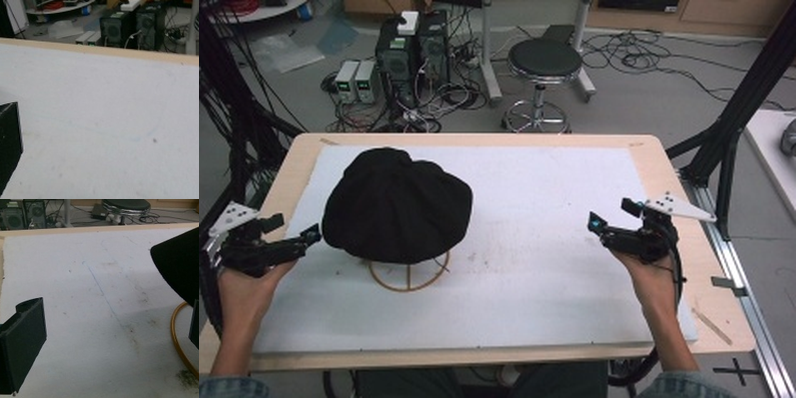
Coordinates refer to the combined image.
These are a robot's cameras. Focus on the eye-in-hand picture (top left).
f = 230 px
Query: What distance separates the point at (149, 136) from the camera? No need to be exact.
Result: approximately 28 centimetres
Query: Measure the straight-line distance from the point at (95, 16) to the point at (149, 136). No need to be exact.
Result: approximately 268 centimetres
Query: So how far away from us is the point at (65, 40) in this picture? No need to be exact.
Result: approximately 226 centimetres
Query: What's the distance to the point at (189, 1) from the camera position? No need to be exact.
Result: approximately 260 centimetres
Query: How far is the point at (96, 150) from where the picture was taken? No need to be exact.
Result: approximately 27 centimetres
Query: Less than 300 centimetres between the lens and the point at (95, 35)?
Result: yes
